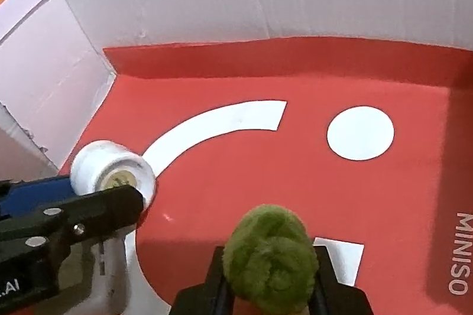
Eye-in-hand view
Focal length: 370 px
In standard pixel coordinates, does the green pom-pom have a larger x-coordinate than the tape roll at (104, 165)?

yes

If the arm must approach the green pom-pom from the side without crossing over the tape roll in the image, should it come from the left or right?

right

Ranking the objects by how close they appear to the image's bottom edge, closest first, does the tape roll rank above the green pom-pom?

no

